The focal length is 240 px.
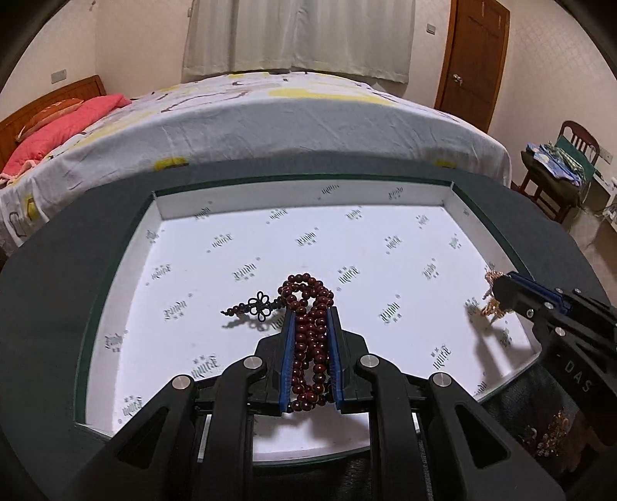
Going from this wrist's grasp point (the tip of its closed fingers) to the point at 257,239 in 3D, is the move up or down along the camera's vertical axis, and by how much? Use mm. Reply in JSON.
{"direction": "up", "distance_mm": 50}

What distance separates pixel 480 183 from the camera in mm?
381

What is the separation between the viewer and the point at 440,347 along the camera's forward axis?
5.37 inches

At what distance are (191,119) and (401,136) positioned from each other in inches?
15.83

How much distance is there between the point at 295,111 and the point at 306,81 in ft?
1.860

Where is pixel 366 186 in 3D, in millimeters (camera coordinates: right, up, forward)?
(55, 72, 227)

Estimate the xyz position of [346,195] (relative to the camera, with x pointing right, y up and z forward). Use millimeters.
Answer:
(35, 62, 231)

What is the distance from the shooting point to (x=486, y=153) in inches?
17.06

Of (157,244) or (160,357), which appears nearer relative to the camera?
(160,357)

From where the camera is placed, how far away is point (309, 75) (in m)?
1.111

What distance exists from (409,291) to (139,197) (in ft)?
1.181

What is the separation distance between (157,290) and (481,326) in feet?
0.835

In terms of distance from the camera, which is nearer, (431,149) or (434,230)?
(434,230)

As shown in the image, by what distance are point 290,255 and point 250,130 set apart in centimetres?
29.9

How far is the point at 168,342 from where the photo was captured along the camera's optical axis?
0.127 m

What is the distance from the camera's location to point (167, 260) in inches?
6.86

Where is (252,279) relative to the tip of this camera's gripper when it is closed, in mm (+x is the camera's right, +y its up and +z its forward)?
(-43, 19, 37)

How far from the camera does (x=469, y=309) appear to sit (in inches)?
6.16

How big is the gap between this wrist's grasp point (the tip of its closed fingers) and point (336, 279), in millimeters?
49

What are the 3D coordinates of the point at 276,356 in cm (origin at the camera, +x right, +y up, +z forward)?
(-1.2, -3.5, 7.9)

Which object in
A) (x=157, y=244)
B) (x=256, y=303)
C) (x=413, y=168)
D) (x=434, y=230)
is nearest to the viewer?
(x=256, y=303)

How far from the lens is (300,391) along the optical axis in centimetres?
9.3

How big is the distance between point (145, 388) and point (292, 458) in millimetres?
97

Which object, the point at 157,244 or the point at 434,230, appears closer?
the point at 157,244

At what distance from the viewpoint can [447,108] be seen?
1.571 m

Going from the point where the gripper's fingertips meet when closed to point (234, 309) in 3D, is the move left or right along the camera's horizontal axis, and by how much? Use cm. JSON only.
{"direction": "left", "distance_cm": 4.9}

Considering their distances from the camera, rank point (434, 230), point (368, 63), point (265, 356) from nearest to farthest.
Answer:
point (265, 356) < point (434, 230) < point (368, 63)
